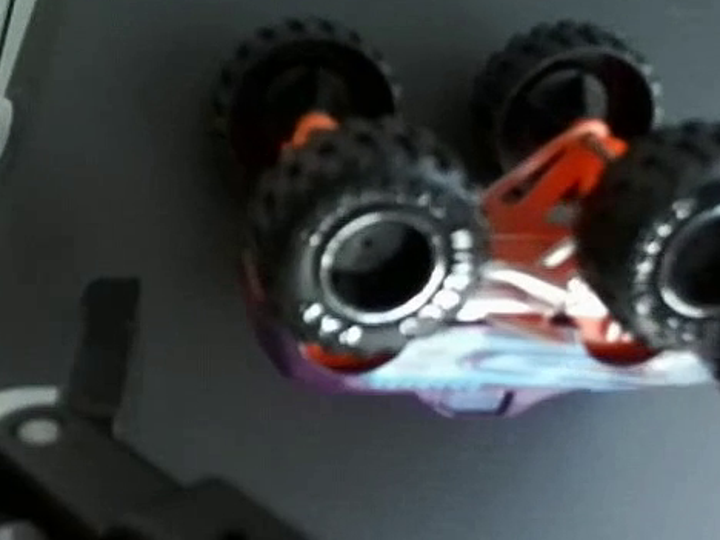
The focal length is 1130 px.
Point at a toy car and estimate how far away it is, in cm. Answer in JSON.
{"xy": [546, 283], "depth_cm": 14.2}
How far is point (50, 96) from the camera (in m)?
0.168
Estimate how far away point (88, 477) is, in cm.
10.8
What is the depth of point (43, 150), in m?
0.167
